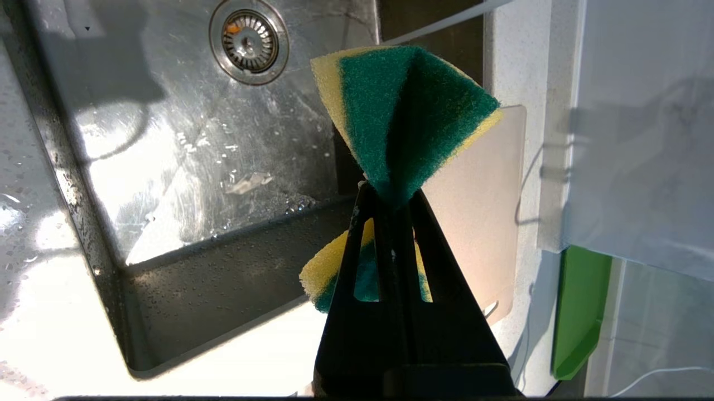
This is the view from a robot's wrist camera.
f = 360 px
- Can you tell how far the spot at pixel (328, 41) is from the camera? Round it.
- 59cm
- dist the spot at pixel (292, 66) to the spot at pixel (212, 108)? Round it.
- 14cm
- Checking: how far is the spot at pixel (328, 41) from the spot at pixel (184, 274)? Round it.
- 41cm
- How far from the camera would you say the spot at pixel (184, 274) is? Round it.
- 45cm
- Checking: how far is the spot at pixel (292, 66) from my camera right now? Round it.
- 56cm
